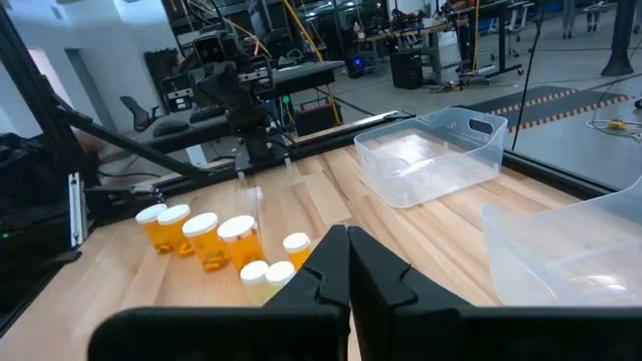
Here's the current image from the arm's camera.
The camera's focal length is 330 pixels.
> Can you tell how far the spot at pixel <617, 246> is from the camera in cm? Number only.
31.0
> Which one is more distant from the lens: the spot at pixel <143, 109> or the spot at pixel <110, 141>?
spot at pixel <143, 109>
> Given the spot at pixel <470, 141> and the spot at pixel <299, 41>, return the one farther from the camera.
spot at pixel <299, 41>
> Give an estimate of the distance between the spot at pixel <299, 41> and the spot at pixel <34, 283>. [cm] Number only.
133.9
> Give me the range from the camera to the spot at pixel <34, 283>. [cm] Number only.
52.0
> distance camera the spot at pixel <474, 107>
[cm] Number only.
334.6
